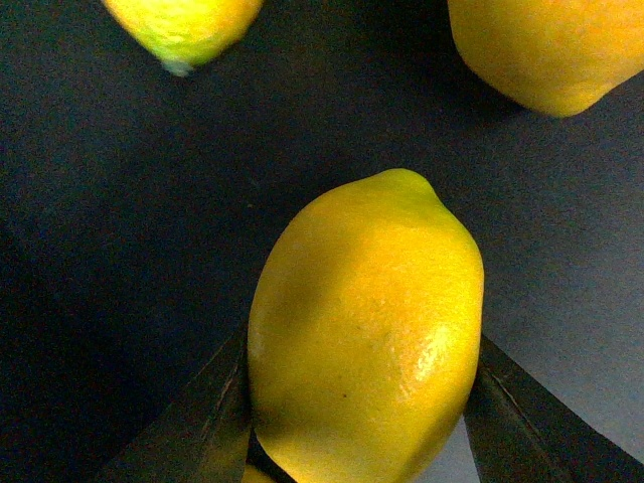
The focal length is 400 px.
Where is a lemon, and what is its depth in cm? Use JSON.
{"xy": [367, 322], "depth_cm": 7.0}
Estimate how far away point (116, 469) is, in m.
0.058
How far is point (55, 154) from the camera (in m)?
0.215
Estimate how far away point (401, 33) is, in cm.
15.0
